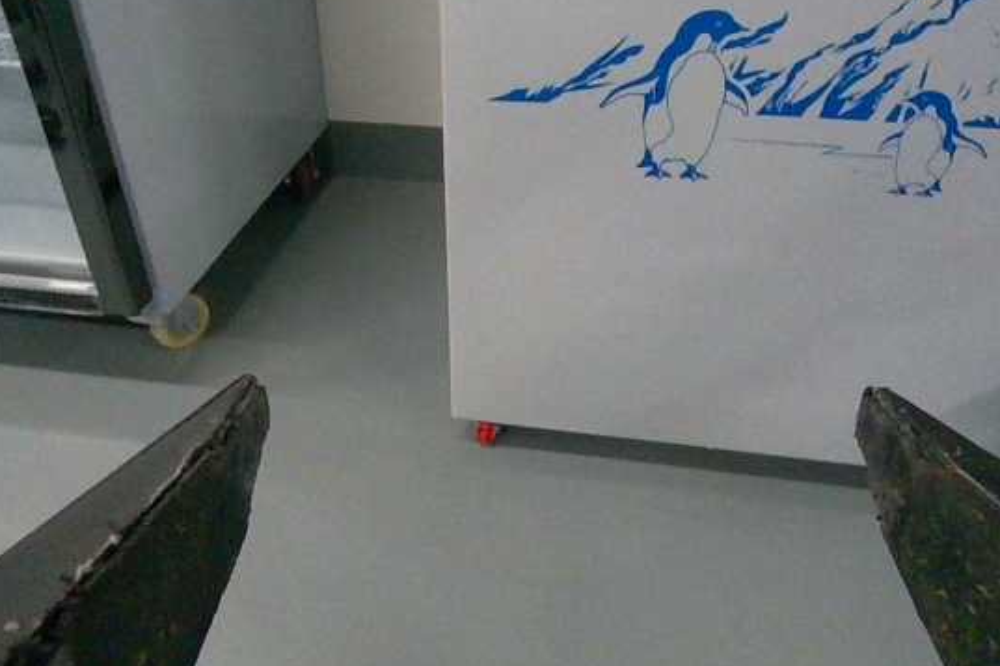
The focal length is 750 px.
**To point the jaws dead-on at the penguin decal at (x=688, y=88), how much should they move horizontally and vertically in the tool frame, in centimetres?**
Right by 12.5 centimetres, down by 8.8 centimetres

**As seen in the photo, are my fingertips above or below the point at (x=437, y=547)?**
Above

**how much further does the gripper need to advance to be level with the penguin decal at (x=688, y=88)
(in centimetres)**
42.2 centimetres

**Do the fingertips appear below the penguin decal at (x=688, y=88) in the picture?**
Yes

